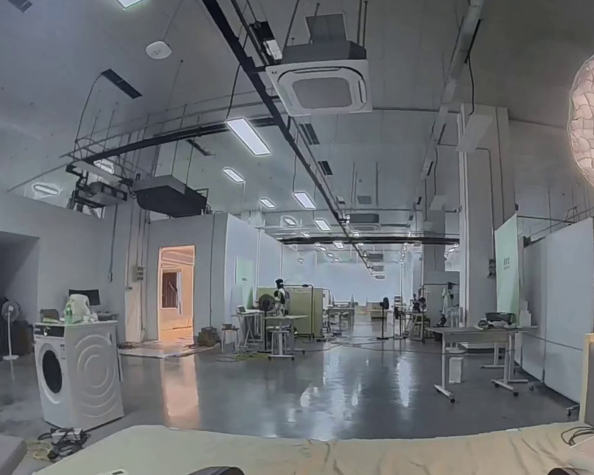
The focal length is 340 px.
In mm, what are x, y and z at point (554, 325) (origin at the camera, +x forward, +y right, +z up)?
(2752, 2681, -834)

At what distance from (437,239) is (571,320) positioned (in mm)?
4694

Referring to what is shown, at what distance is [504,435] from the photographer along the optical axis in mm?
918

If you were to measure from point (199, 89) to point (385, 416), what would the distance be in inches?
249.96

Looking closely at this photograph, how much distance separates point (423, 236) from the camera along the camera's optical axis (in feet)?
23.972

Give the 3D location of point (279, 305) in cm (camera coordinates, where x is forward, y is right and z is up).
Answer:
(700.3, -38.6, -138.2)

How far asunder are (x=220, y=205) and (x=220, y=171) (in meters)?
0.833

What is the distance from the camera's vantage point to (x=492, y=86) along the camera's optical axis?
5319 mm

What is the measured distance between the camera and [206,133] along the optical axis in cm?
538.3

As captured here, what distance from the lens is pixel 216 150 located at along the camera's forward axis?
312.27 inches

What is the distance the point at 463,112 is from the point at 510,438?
20.722 feet

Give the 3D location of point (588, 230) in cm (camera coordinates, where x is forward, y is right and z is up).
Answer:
(218.3, 243.8, 20.6)

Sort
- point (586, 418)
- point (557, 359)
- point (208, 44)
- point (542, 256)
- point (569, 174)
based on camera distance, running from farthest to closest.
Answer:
point (569, 174) > point (208, 44) > point (542, 256) > point (557, 359) > point (586, 418)

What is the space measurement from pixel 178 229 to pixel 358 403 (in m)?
6.234

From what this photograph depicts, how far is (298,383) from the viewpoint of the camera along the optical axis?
13.032 feet

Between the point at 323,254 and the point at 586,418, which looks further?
the point at 323,254

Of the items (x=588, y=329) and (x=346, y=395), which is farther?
(x=346, y=395)

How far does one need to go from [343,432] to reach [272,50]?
17.905 ft

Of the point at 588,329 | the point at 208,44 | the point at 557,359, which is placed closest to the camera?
the point at 588,329

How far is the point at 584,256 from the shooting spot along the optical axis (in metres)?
2.245

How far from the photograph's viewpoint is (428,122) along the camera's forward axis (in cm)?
679.6

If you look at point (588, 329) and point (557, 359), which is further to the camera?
point (557, 359)

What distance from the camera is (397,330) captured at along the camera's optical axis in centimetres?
665.0
